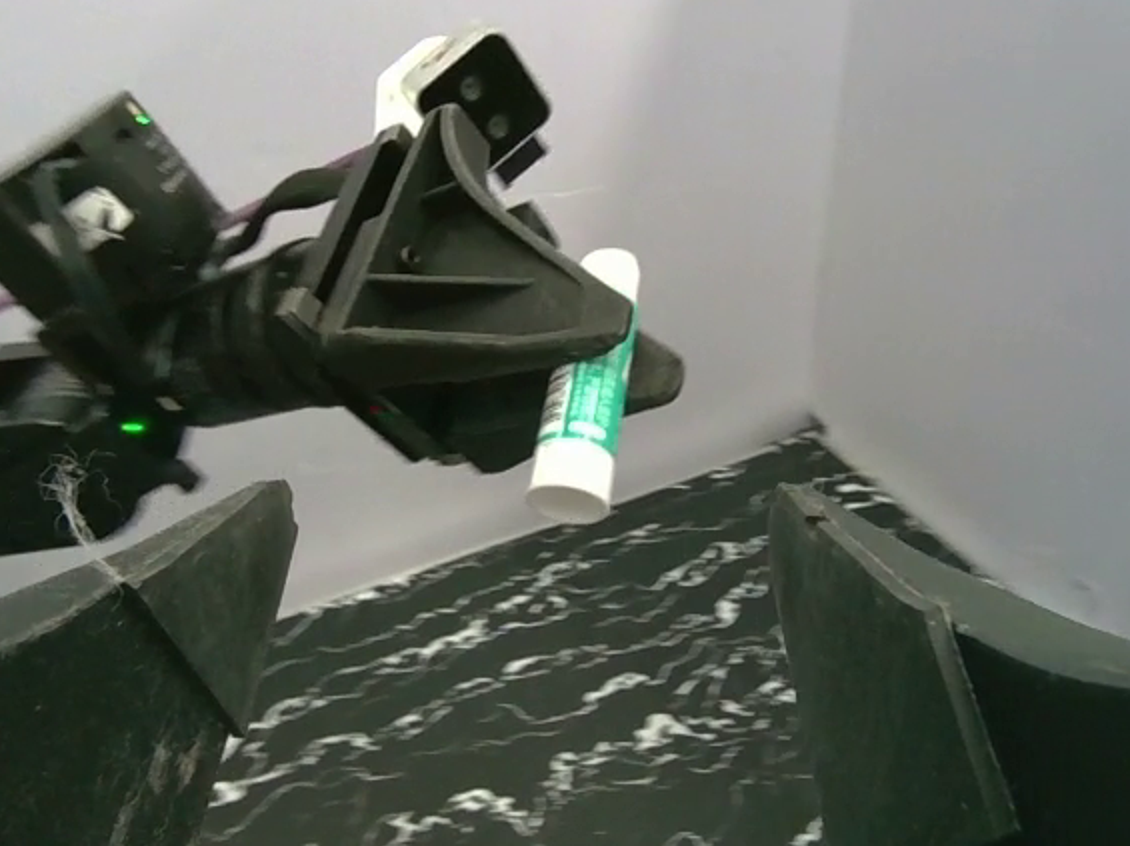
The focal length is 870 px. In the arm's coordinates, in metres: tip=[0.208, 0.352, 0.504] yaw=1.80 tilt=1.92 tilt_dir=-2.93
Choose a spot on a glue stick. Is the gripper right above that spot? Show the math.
Glue stick: pixel (567, 499)
Where the gripper would land: below the image
Offset right in the image: about 0.006 m
Offset up in the image: about 0.042 m
Image right, in the arm's axes = (cos(yaw), sin(yaw)) = (cos(1.80), sin(1.80)) = (-0.227, 0.974)
Image up, in the arm's axes = (-sin(yaw), cos(yaw)) = (-0.974, -0.227)
Move = offset right * image right + offset up * image up = 0.006 * (-0.227, 0.974) + 0.042 * (-0.974, -0.227) = (-0.042, -0.004) m
Target = tip + move = (0.208, 0.352) + (-0.042, -0.004) = (0.166, 0.348) m
Distance to move = sqrt((-0.042)^2 + (-0.004)^2) = 0.042 m
Lined up (within 0.02 m)? 0.042 >= 0.02, so no
